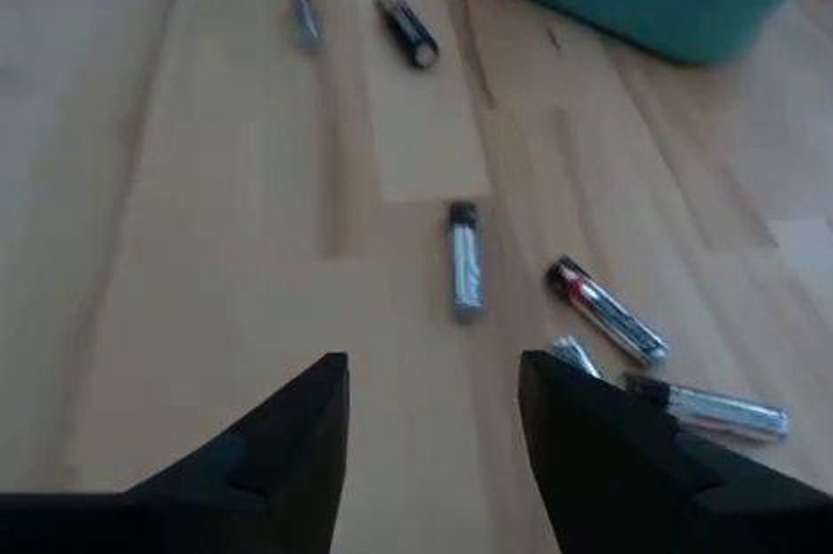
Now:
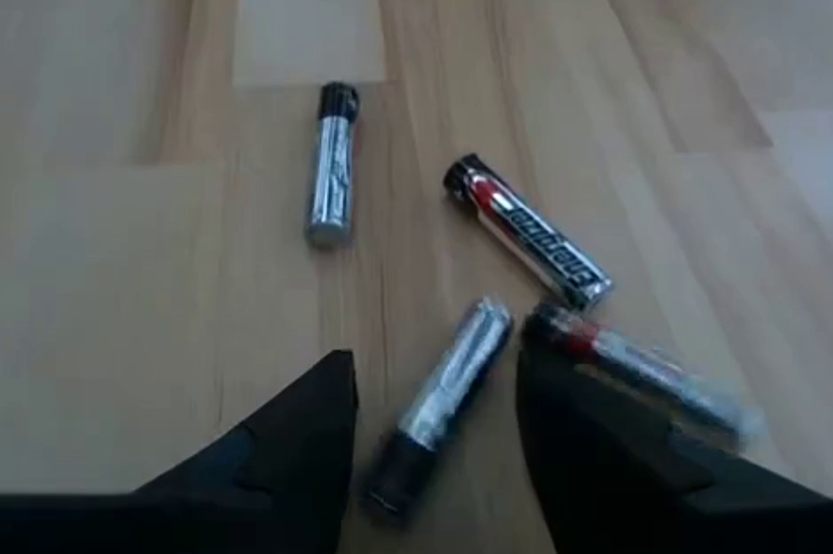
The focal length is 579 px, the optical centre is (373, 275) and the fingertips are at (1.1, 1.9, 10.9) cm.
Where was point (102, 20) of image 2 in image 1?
[278, 148]
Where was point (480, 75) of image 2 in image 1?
[560, 192]
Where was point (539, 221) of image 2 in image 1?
[617, 305]
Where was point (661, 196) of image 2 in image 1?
[699, 284]
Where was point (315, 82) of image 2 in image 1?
[441, 197]
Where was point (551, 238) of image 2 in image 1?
[626, 318]
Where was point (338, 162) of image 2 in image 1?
[470, 261]
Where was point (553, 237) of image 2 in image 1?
[627, 316]
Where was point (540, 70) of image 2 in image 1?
[603, 187]
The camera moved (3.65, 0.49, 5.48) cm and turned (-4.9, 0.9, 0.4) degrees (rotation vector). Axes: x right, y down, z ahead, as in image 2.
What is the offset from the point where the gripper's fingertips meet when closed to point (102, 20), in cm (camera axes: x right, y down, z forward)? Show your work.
Same point in image 1: (278, 148)
Lens distortion: small
Corrected for the turn = (278, 148) rotated by (4.9, -0.9, -0.4) degrees = (265, 95)
Disparity in x = 265 − 102 = 163 px
Pixels from centre = 265 − 373 = -108 px
Depth = (focal length × move right − pixels from centre × move ahead) ÷ disparity = (579 × 3.65 − (-108) × 5.48) ÷ 163 = (2113.35 − (-591.84)) ÷ 163 = 2705.19 ÷ 163 = 16.6 cm
Right of the camera ≈ -7.9 cm
Down from the camera ≈ -7.4 cm
From the fingertips = (right, down, depth) − fingertips = (-7.9, -7.4, 16.6) − (1.1, 1.9, 10.9) = (-9.0, -9.3, 5.7) cm
If I closed now, would that point be between the fingertips? no
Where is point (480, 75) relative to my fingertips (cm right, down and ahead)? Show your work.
Same point in image 1: (560, 192)
Lens distortion: small
Corrected for the turn = (560, 192) rotated by (4.9, -0.9, -0.4) degrees = (552, 140)
Disparity in x = 552 − 480 = 72 px
Pixels from centre = 552 − 373 = 179 px
Depth = (focal length × move right − pixels from centre × move ahead) ÷ disparity = (579 × 3.65 − 179 × 5.48) ÷ 72 = (2113.35 − 980.92) ÷ 72 = 1132.43 ÷ 72 = 15.7 cm
Right of the camera = (x − centre x) × depth ÷ focal length = (480 − 373) × 15.7 ÷ 579 = 2.9 cm
Down from the camera = (y − centre y) × depth ÷ focal length = (75 − 275) × 15.7 ÷ 579 = -5.4 cm
From the fingertips = (right, down, depth) − fingertips = (2.9, -5.4, 15.7) − (1.1, 1.9, 10.9) = (1.8, -7.3, 4.8) cm
If I closed now, would that point be between the fingertips? no
